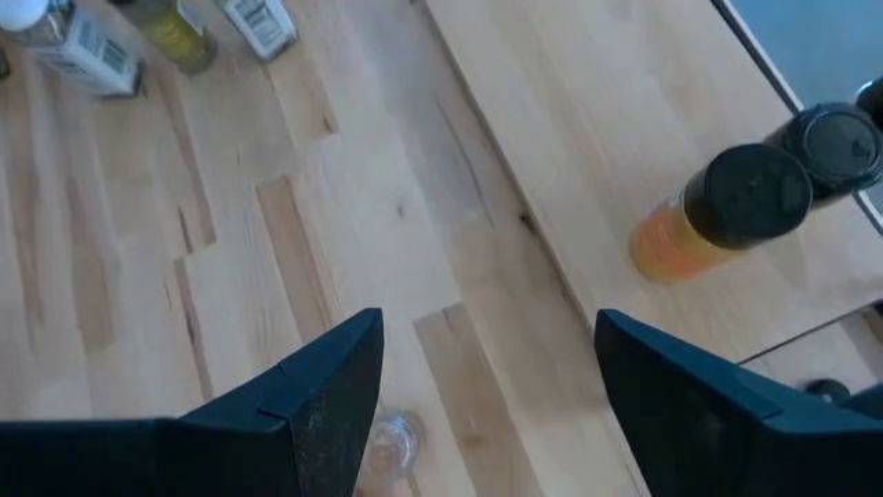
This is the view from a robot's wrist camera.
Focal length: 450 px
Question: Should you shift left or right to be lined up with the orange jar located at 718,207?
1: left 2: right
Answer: 2

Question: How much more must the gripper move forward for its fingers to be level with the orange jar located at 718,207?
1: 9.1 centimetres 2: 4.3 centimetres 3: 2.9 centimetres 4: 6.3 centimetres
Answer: 1

